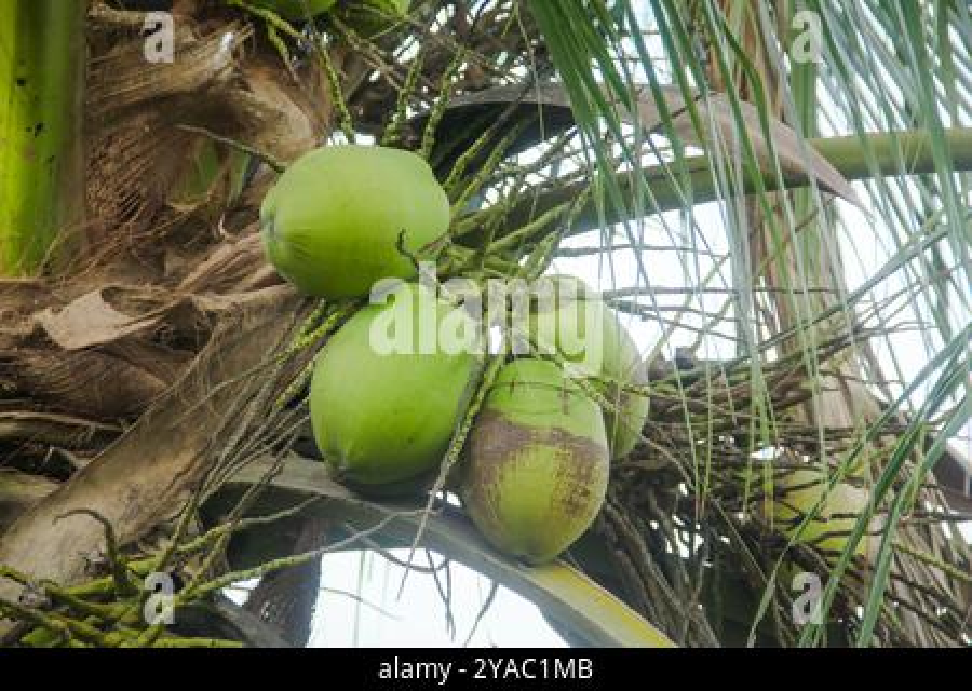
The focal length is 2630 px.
Ignore everything else; how wide is the green coconut at pixel x=394, y=389? Use meters.
=> 0.16
Ignore everything else; how wide is the coconut with brown patch at pixel x=534, y=463? Use meters.
=> 0.15
Let me know the length of the coconut bunch at pixel x=439, y=357. Use meters.
=> 0.50
Guess the length of the coconut with brown patch at pixel x=534, y=463. Use meters.
=> 0.22
